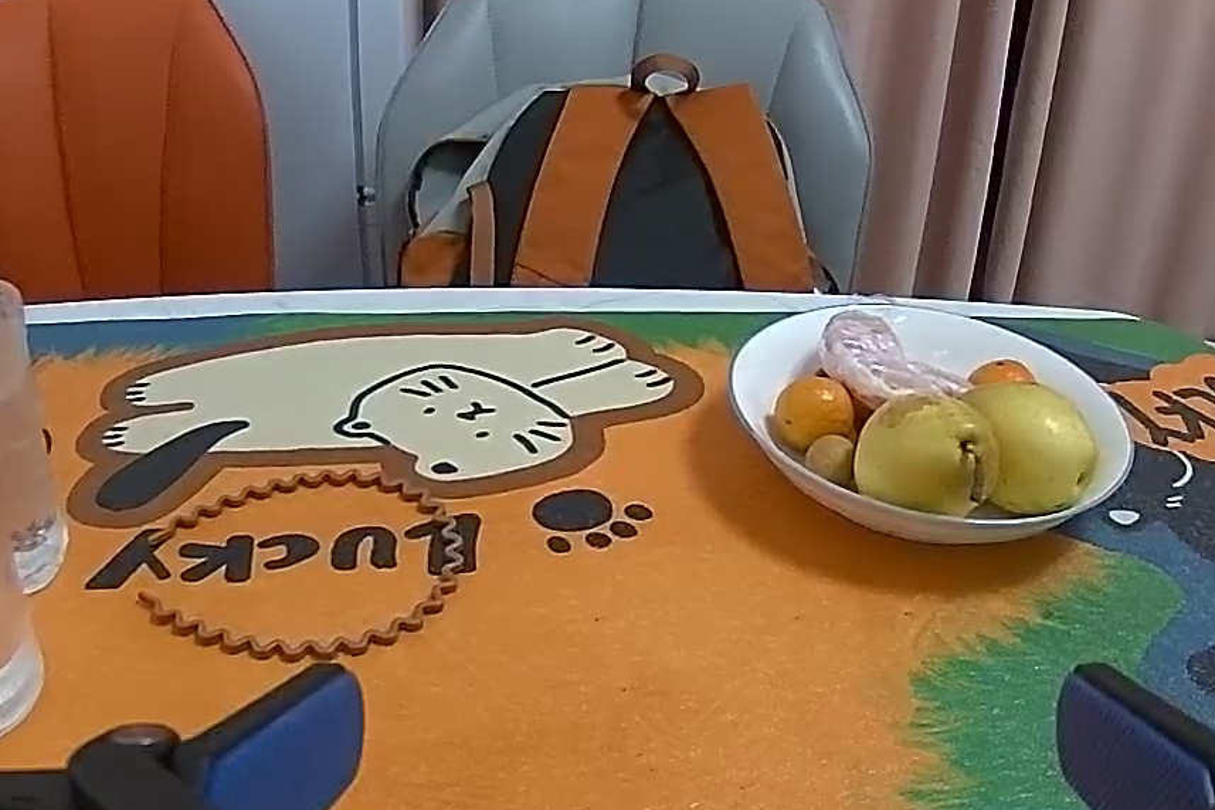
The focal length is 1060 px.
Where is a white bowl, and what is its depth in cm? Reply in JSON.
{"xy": [753, 400], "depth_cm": 52.8}
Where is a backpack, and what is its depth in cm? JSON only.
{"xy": [635, 182], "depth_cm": 92.2}
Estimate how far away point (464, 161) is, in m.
0.950
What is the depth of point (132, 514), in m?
0.454
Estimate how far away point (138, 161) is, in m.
1.016
